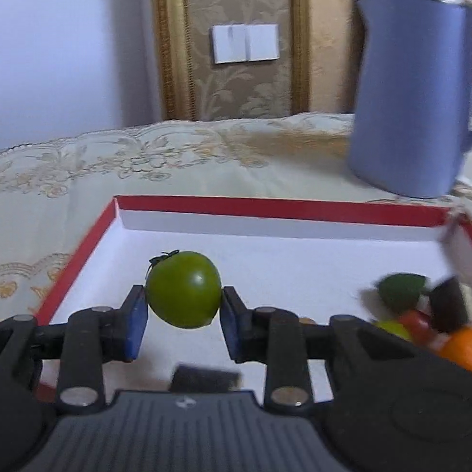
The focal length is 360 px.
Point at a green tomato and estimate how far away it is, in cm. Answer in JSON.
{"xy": [184, 290], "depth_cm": 13.2}
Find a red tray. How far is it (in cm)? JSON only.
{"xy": [243, 206], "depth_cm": 29.5}
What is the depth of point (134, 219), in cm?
31.6
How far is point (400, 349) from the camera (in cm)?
7.2
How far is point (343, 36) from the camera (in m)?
0.90
